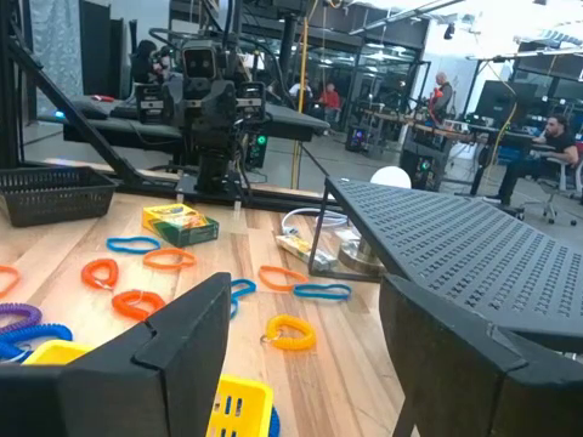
Calculate the distance from pixel (173, 77) to pixel (114, 408).
A. 19.7 cm
B. 56.9 cm
C. 40.0 cm
D. 28.1 cm
=> B. 56.9 cm
For this photo, is pixel (35, 137) or pixel (364, 112) closer to the camera?
A. pixel (364, 112)
B. pixel (35, 137)
=> B. pixel (35, 137)
What's the range from the camera to pixel (499, 310)?
A. 85.2 cm
B. 11.6 cm
C. 22.5 cm
D. 43.8 cm
=> C. 22.5 cm
Give the depth of pixel (173, 77) relative to the camera.
A. 130.2 cm
B. 54.7 cm
C. 35.4 cm
D. 84.3 cm
=> B. 54.7 cm
What is the depth value of pixel (27, 119)?
A. 37.5 cm
B. 19.1 cm
C. 73.5 cm
=> C. 73.5 cm
